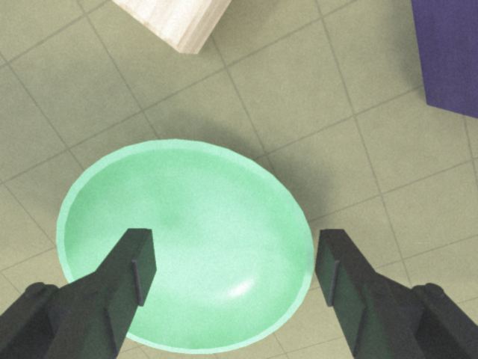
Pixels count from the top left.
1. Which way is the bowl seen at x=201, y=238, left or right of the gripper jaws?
Looks like left.
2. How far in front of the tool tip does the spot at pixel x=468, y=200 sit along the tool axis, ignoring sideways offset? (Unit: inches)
Approx. 0.6 inches.
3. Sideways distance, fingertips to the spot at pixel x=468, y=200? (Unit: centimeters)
Just about 9.9 centimeters right.
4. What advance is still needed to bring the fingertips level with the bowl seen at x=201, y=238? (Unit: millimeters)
About 15 millimeters, forward only.
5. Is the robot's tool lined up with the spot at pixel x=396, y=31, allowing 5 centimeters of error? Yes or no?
No
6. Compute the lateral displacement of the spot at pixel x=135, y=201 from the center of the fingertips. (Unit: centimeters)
My estimate is 4.3 centimeters left.
